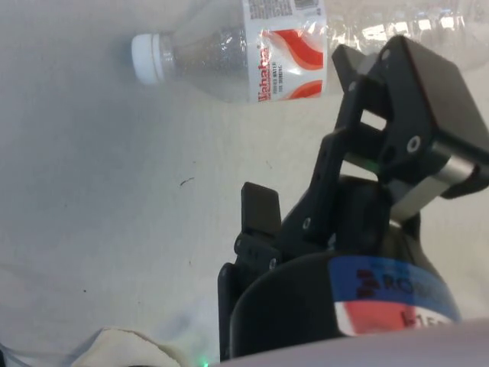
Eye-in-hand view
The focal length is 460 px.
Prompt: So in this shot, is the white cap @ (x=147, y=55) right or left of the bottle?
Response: left

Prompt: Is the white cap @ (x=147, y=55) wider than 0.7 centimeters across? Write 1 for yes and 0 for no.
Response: 1

